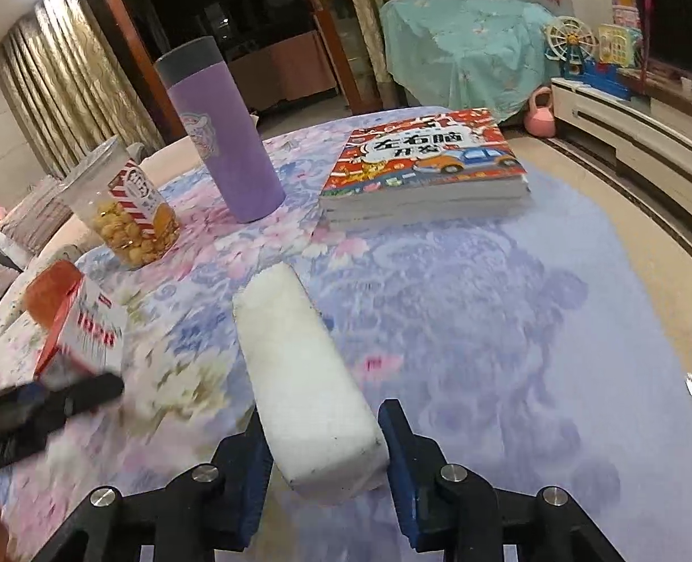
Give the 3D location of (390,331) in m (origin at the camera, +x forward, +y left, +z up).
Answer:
(0.185, -0.024, -0.027)

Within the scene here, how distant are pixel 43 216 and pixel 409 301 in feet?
8.054

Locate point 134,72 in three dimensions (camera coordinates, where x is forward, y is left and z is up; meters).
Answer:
(1.946, 1.535, 1.632)

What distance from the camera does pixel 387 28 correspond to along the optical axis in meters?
1.808

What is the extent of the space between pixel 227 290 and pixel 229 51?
363.0 centimetres

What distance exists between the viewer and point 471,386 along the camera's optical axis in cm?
14.3

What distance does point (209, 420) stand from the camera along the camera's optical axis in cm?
16.6

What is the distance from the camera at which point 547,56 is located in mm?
1191

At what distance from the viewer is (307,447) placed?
78mm

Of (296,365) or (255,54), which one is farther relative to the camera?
(255,54)

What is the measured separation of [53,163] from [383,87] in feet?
8.527

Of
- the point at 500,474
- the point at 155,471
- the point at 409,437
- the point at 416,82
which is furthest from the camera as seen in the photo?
the point at 416,82

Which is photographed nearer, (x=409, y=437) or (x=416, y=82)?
(x=409, y=437)

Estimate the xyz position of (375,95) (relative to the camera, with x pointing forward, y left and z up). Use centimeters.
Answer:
(236.5, -23.5, 139.5)

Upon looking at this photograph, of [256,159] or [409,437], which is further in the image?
[256,159]

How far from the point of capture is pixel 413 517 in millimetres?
60

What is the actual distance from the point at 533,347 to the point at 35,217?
2502 mm

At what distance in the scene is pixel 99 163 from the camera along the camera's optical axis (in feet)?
0.945

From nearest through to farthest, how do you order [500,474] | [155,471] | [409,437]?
[409,437] → [500,474] → [155,471]

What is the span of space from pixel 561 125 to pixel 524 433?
1784 millimetres

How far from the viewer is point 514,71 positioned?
1.281 meters

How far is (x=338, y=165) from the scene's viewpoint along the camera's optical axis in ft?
1.012

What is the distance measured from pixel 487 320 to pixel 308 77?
368.4 cm
